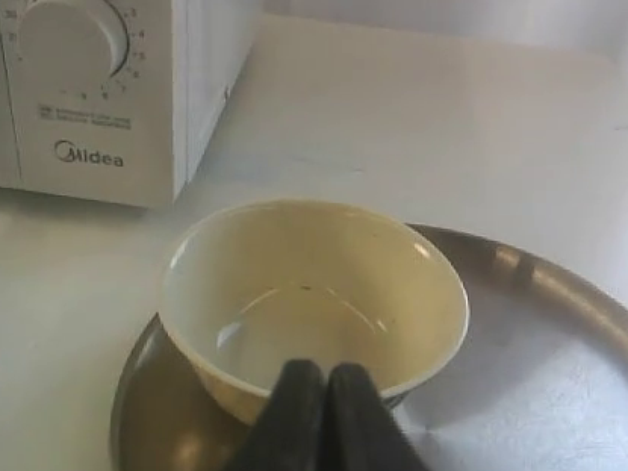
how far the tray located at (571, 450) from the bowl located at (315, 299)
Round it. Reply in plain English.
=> They're about 13 cm apart.
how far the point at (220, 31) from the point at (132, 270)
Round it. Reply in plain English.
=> They're about 17 cm apart.
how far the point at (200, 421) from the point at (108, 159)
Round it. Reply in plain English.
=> They're about 15 cm apart.
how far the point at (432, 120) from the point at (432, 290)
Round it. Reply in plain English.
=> They're about 27 cm apart.
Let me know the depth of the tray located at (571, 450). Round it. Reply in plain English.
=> That's 31 cm.
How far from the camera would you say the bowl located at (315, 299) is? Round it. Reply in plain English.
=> Maybe 36 cm.
